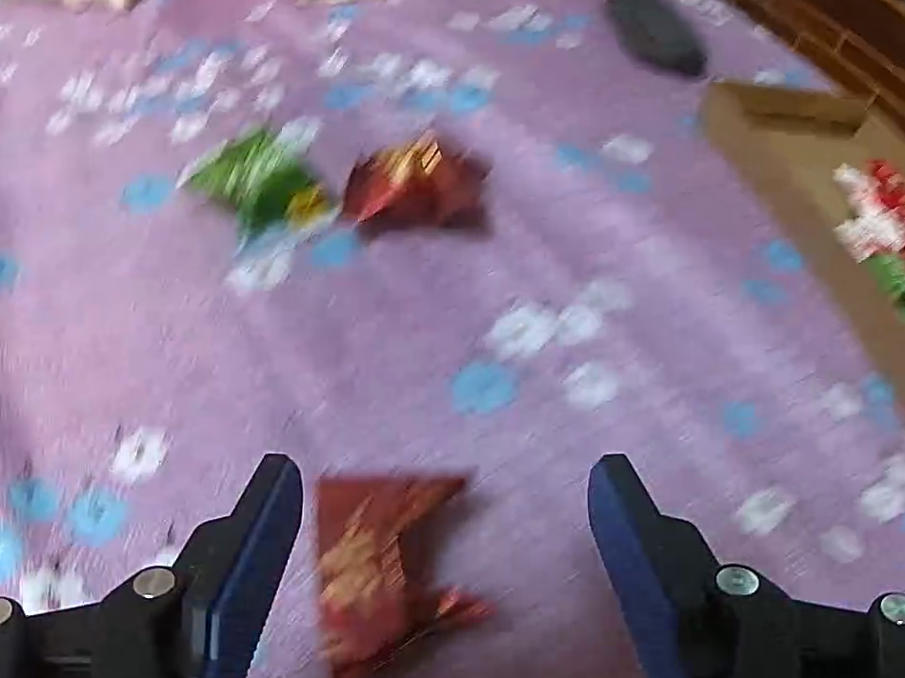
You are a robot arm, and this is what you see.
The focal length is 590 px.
Input: If the crumpled red packet seen at (422, 179) were put where the dark red snack packet seen at (389, 565) is and the dark red snack packet seen at (389, 565) where the crumpled red packet seen at (422, 179) is, would the dark red snack packet seen at (389, 565) be moving toward the camera?
Output: No
Input: To crop this photo so the crumpled red packet seen at (422, 179) stays in but the green packet seen at (260, 176) is cut off, which side should I trim from, right or left?
Output: Left
Input: If this photo were turned upside down, which would then appear higher in it: the dark red snack packet seen at (389, 565) or the crumpled red packet seen at (422, 179)?
Output: The dark red snack packet
Input: Assuming they are the same real size, which would fill less of this camera's frame, the dark red snack packet seen at (389, 565) or the green packet seen at (260, 176)?
Output: The green packet
Input: Is the green packet seen at (260, 176) lost if only the left half of the frame is kept?
Output: No
